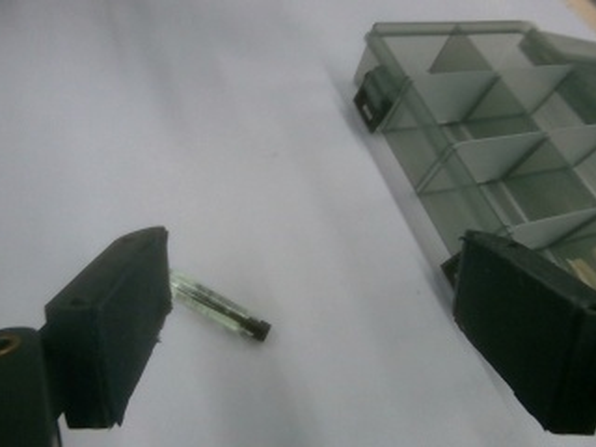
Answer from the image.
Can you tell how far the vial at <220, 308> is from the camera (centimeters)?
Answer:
17.0cm.
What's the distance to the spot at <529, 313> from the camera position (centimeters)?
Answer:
7.7cm.
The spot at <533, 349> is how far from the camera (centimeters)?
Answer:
The spot at <533, 349> sits about 7.6cm away.
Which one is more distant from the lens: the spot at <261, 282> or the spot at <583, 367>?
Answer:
The spot at <261, 282>, it's more distant.
